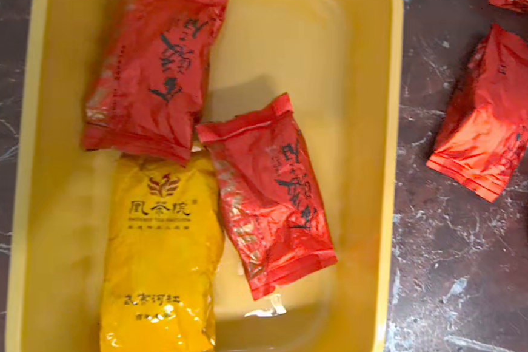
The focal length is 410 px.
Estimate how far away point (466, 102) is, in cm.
26.0
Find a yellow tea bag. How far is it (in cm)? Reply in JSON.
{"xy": [164, 248], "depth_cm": 20.3}
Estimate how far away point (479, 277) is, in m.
0.28
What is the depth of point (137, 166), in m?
0.22
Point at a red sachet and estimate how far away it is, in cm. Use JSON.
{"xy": [144, 107], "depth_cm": 21.0}
